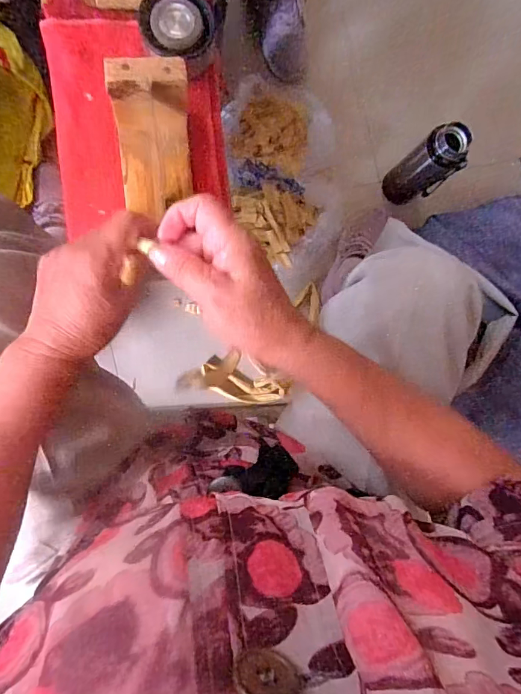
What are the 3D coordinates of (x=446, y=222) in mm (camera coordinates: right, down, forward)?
(348, -233, 793)

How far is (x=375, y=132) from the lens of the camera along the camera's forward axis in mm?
932

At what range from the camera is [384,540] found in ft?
0.827

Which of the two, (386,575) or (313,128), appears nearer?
(386,575)

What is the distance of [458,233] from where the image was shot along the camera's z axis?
780 millimetres

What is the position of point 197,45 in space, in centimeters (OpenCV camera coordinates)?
(-5.4, -25.8, 36.2)

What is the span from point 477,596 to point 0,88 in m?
0.901

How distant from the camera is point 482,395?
2.458 ft

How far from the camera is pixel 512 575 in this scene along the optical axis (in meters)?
0.233

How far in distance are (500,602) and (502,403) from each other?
0.587 metres

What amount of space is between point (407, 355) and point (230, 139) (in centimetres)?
55.4

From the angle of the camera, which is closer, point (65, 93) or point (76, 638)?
point (76, 638)

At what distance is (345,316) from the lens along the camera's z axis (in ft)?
1.479

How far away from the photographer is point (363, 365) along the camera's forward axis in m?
0.301

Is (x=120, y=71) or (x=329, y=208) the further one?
(x=329, y=208)

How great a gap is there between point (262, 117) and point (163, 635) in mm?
813

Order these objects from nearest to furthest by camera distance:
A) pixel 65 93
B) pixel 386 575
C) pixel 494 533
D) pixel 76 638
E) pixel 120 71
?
pixel 76 638, pixel 386 575, pixel 494 533, pixel 120 71, pixel 65 93

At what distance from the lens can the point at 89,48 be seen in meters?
0.368

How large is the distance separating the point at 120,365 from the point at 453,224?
68.1cm

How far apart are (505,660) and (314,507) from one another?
11.5 centimetres

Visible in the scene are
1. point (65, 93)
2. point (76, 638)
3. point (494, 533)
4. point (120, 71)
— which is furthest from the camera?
point (65, 93)

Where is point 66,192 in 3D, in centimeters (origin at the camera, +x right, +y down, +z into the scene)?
(-17.4, -13.9, 38.0)

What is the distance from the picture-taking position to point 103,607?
0.211 metres
